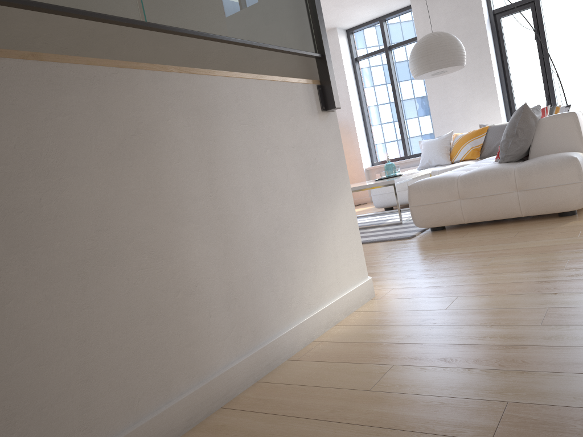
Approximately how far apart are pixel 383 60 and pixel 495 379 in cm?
795

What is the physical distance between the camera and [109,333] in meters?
1.27

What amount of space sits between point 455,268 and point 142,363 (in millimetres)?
1862

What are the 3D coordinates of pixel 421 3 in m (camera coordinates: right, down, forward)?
(1.96, -3.26, 7.63)

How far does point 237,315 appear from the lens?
167cm

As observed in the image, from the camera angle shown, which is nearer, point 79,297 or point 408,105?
point 79,297

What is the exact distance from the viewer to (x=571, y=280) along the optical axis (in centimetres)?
208

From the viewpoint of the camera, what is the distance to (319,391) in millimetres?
1508

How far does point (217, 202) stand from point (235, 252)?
0.18 meters

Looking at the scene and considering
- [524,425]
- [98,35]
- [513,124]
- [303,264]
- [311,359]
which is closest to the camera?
[524,425]

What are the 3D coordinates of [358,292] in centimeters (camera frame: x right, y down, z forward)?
(31, 34, 233)

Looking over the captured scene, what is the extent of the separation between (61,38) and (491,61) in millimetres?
6538

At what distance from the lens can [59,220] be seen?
3.95 ft

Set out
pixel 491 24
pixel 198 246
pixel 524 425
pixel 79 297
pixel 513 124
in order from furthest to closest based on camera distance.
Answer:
pixel 491 24
pixel 513 124
pixel 198 246
pixel 79 297
pixel 524 425

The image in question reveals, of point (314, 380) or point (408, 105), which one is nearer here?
point (314, 380)

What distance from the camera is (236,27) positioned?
5.91 ft

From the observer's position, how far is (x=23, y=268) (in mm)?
1121

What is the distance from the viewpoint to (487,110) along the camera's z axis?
24.2 feet

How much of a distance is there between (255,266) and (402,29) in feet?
24.9

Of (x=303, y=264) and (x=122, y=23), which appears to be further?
(x=303, y=264)

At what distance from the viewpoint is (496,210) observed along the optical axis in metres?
3.73

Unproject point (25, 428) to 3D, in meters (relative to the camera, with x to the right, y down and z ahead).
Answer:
(-0.57, 0.45, 1.08)

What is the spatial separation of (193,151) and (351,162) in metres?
7.31
